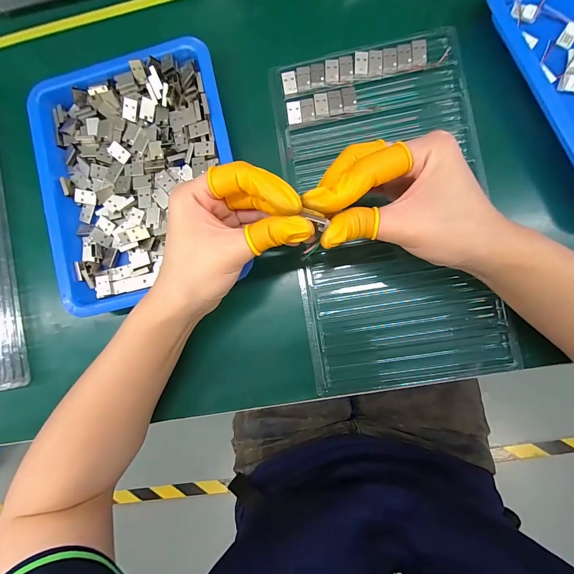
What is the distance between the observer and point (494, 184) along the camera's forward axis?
0.310m

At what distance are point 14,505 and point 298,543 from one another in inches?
8.57

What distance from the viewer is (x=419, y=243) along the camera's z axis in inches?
7.32

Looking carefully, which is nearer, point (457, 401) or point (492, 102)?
point (492, 102)

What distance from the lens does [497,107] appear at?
0.287 meters

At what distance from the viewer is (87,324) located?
29.5 cm

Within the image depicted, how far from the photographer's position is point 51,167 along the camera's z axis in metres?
0.279

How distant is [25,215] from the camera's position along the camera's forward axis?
321 mm

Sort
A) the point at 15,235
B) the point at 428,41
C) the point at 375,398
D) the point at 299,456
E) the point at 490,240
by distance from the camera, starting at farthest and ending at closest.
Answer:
1. the point at 375,398
2. the point at 299,456
3. the point at 15,235
4. the point at 428,41
5. the point at 490,240

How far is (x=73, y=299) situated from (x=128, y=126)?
163 mm

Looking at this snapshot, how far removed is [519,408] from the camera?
932mm

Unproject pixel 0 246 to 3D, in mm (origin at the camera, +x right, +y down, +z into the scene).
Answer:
(-273, -38, 295)

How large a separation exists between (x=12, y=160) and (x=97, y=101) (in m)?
0.127

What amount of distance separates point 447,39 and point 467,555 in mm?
395

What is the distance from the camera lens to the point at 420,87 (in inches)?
10.45

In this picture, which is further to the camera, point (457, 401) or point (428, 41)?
point (457, 401)

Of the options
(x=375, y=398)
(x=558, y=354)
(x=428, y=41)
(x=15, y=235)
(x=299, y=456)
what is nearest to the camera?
(x=558, y=354)

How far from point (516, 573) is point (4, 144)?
21.70 inches

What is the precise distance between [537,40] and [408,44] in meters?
0.102

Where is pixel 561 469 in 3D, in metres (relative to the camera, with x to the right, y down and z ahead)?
(0.604, 0.401, 0.682)

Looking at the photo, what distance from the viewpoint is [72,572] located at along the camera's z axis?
203 millimetres

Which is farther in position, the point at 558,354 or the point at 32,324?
the point at 32,324

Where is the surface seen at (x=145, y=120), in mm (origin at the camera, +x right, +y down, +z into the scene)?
(-130, -153, 283)
